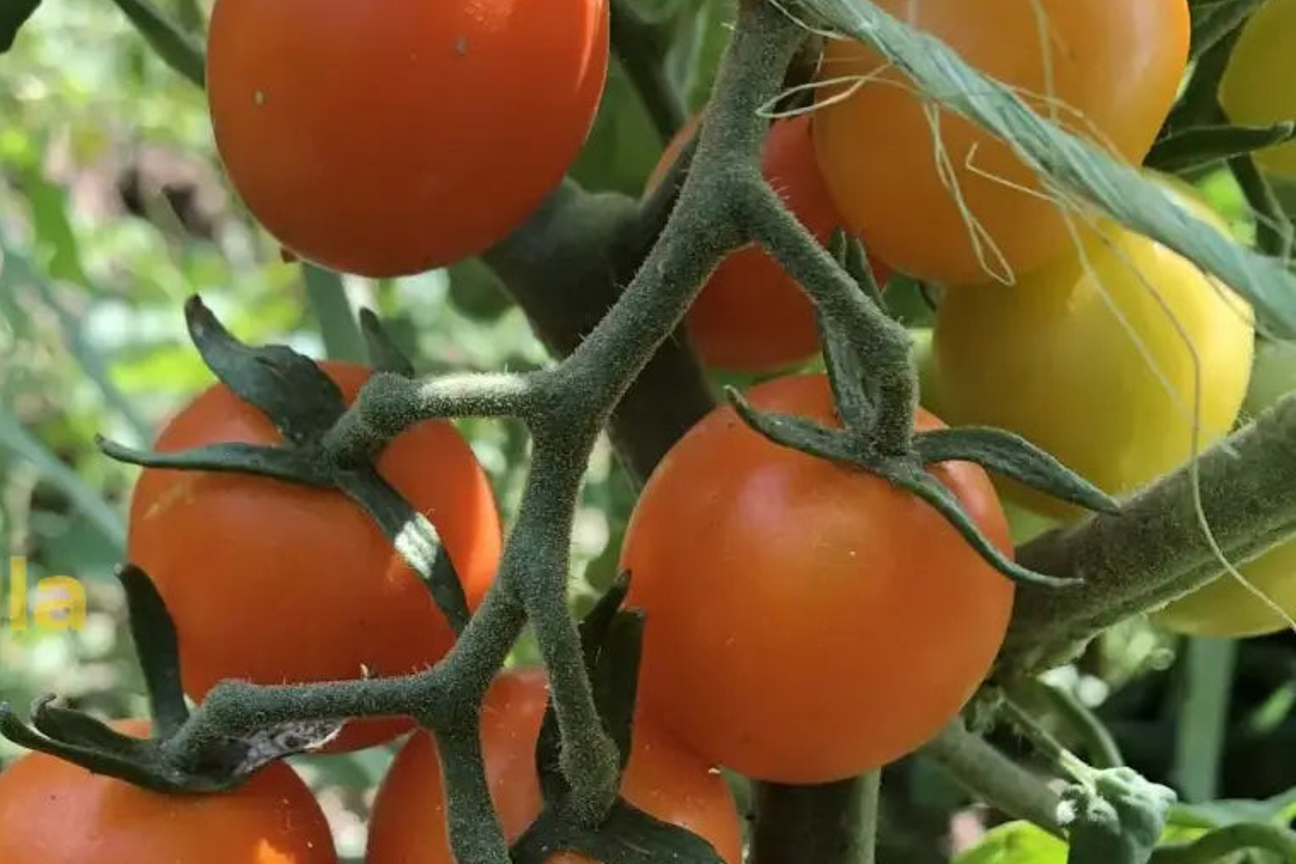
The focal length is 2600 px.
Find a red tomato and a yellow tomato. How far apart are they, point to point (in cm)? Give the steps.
Red tomato: pixel (407, 46), depth ≈ 18.7 cm
Yellow tomato: pixel (1102, 357), depth ≈ 20.4 cm
Offset across the image ≈ 5.8 cm
Depth offset = 20.4 − 18.7 = 1.7 cm
Distance = √(offset across the image² + depth offset²) = √(5.8² + 1.7²) = 6.0 cm
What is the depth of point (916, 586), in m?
0.188
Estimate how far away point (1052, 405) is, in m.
0.208
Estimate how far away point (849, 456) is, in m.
0.185
